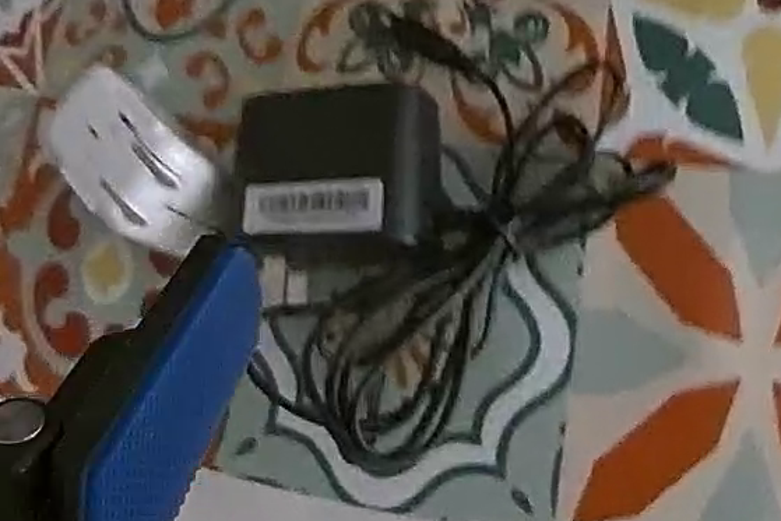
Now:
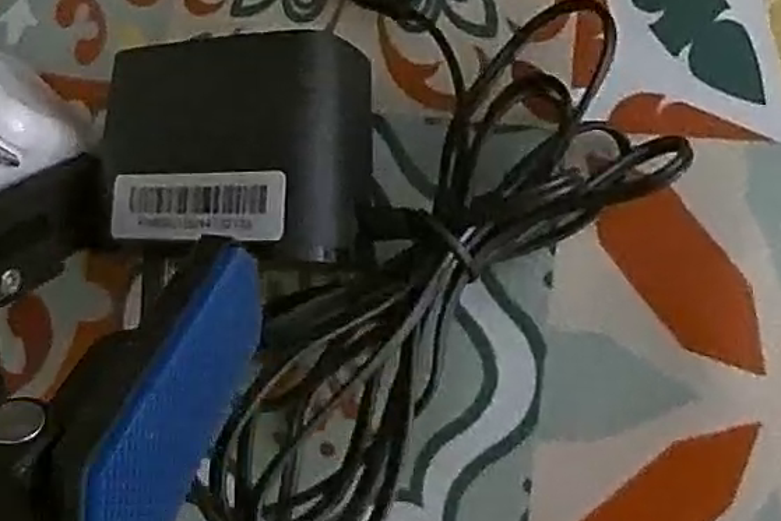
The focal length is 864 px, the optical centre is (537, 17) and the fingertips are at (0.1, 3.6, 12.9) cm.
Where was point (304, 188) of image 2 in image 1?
[396, 193]
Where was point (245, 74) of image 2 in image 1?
[356, 114]
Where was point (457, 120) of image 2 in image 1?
[506, 150]
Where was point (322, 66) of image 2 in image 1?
[409, 109]
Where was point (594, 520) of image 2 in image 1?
[612, 456]
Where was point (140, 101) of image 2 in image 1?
[264, 135]
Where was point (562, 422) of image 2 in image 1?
[589, 379]
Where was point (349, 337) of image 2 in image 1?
[430, 302]
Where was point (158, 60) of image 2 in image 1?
[282, 104]
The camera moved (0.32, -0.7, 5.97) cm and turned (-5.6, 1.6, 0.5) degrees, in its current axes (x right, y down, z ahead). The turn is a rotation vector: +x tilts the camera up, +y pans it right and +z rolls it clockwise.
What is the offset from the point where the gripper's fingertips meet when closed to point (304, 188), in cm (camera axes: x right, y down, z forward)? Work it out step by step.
Same point in image 1: (396, 193)
Lens distortion: small
Without the rotation = (396, 193) rotated by (5.6, -1.6, -0.5) degrees = (375, 108)
Disparity in y = 108 − 188 = -80 px
Pixels from centre = 108 − 17 = 91 px
Depth = (focal length × move down − pixels from centre × move ahead) / disparity = (864 × (-0.7) − 91 × 5.97) / (-80) = (-604.8 − 543.27) / (-80) = -1148.07 / (-80) = 14.4 cm
Right of the camera ≈ -4.0 cm
Down from the camera ≈ 3.0 cm
Offset = (right, down, depth) − fingertips = (-4.0, 3.0, 14.4) − (0.1, 3.6, 12.9) = (-4.1, -0.6, 1.5) cm
Between the fingers? no
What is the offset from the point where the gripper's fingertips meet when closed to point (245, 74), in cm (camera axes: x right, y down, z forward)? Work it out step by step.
Same point in image 1: (356, 114)
Lens distortion: too large to triangulate
Depth ≈ 14.7 cm
Right of the camera ≈ -5.2 cm
Down from the camera ≈ 1.0 cm
Offset = (right, down, depth) − fingertips = (-5.2, 1.0, 14.7) − (0.1, 3.6, 12.9) = (-5.3, -2.6, 1.8) cm
Between the fingers? no
